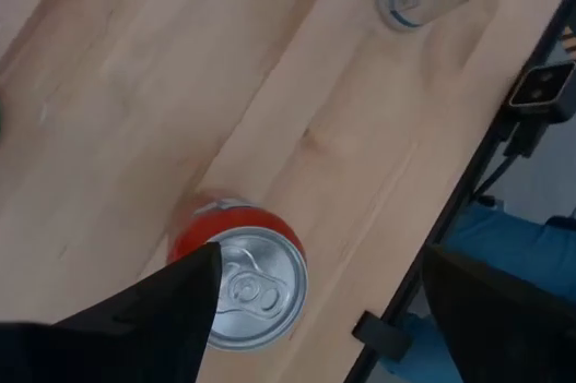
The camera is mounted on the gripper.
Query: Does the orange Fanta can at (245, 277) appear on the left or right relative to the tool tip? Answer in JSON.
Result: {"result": "left"}
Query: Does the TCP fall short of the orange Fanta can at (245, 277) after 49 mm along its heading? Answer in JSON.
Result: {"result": false}
